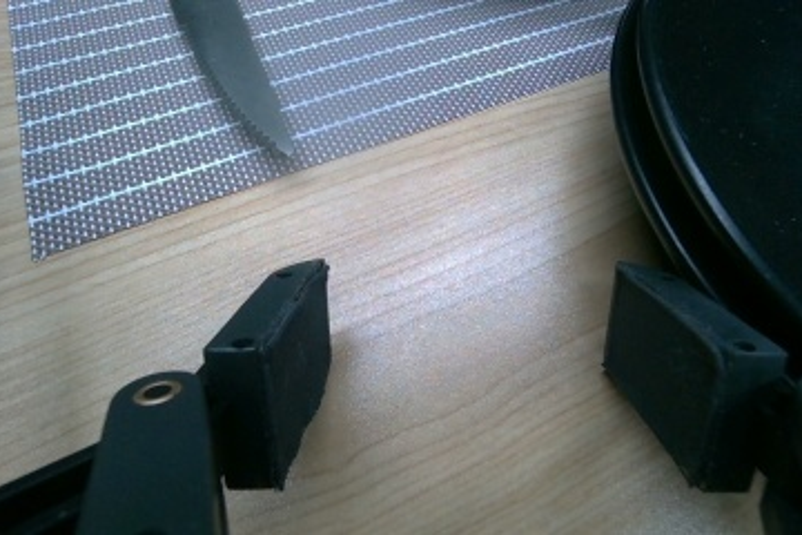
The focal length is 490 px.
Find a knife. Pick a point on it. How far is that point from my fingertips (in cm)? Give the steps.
Where the fingertips would meet: pixel (466, 300), depth ≈ 11.4 cm
Knife: pixel (228, 67), depth ≈ 14.7 cm
Ahead = object depth - fingertip depth = 14.7 - 11.4 = 3.3 cm
Right of the fingertips ≈ -7.0 cm
Down from the fingertips ≈ -6.9 cm
Straight-line distance = √(ahead² + right² + down²) = √(3.3² + (-7.0)² + (-6.9)²) = 10.4 cm
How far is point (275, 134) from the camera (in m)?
0.134
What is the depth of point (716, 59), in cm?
11.9
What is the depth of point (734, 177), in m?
0.103
